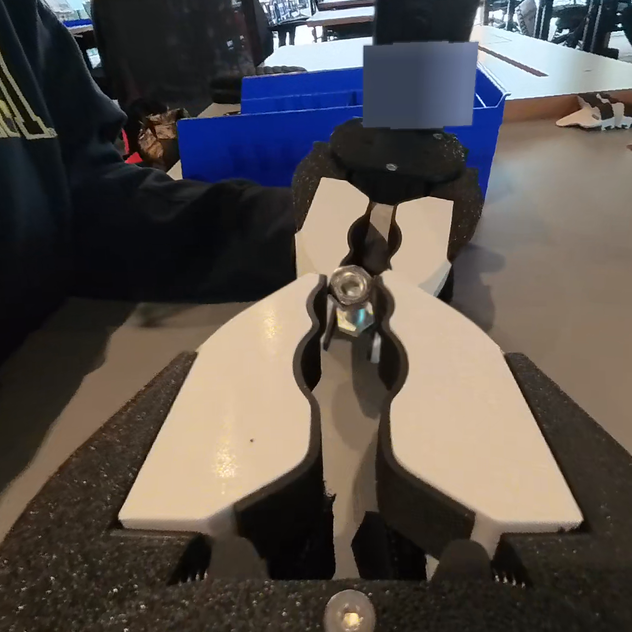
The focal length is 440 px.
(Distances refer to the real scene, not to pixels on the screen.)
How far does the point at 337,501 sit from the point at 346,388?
6.9 centimetres

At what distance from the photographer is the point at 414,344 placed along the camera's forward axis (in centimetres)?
9.4

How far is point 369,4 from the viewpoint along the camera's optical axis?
3.301 m

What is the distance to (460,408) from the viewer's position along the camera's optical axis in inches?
3.08

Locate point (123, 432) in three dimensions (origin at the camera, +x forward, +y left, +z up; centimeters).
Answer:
(7.8, 3.2, -2.0)

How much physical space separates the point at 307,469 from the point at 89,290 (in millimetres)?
346

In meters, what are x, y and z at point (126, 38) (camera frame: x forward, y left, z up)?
(1.362, 0.552, 0.822)

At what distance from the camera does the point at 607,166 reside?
18.18 inches

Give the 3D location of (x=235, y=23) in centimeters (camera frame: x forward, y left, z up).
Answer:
(137.2, 23.4, 89.1)

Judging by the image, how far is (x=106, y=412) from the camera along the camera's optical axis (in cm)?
26.3

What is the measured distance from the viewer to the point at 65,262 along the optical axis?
13.24 inches

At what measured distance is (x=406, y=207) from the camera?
0.680 ft

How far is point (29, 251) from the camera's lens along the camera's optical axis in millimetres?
294

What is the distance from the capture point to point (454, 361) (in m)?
0.089
